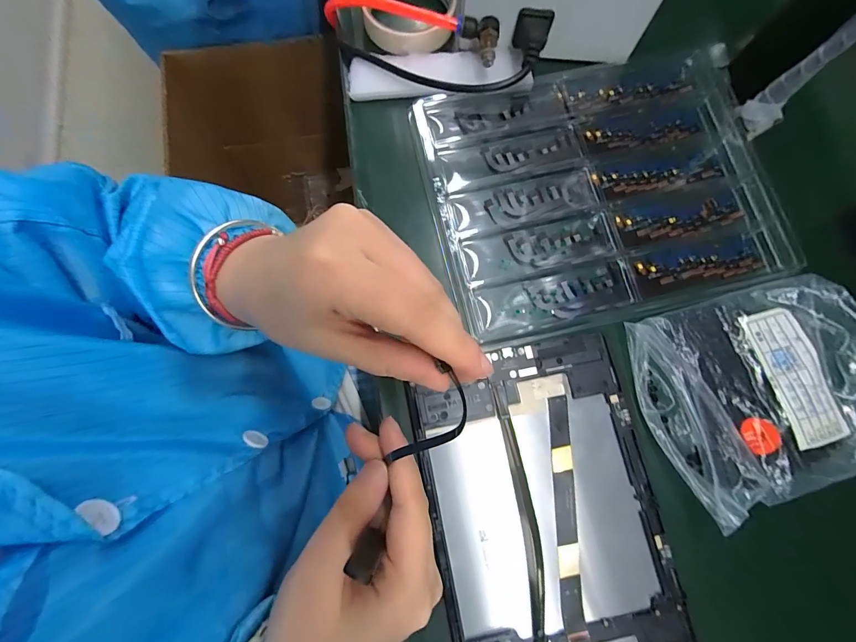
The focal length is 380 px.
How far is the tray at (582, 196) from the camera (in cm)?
31.7
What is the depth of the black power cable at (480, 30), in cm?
32.2
